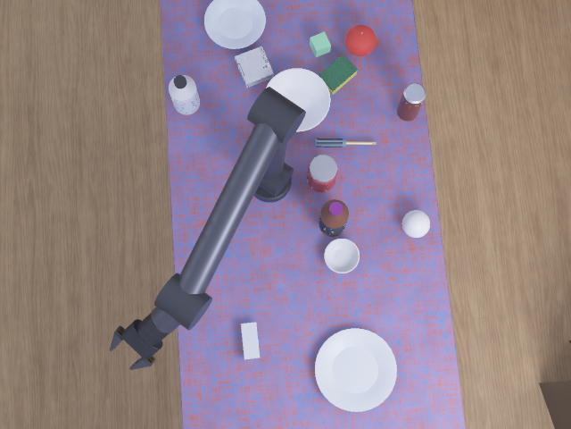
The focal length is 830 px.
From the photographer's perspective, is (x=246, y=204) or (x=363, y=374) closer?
(x=246, y=204)

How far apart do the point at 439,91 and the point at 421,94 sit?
3.039ft

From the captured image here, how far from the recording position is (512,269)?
8.951ft

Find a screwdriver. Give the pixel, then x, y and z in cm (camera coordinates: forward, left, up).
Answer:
[338,143], at (206.2, -13.1, 17.5)

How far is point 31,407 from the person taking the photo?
2631 mm

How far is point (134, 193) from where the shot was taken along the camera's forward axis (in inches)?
109.61

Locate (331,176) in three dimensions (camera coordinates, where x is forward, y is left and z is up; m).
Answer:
(1.959, -0.108, 0.089)

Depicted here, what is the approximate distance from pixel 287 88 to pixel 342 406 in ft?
2.603

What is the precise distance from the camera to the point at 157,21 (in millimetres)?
2921

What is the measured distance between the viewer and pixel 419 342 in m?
1.977

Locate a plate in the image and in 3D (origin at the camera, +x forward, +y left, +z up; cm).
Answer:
[355, 370], at (195.8, -16.5, -36.6)

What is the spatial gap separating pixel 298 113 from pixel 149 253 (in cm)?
124.3

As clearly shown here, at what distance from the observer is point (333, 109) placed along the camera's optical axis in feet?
6.906

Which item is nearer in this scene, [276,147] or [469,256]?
[276,147]

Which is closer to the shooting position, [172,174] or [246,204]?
[246,204]

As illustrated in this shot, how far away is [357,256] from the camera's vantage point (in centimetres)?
200.1

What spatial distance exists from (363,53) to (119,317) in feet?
3.937

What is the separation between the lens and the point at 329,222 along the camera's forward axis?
1914 mm

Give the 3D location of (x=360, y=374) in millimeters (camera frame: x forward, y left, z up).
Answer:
(1956, -177, -376)
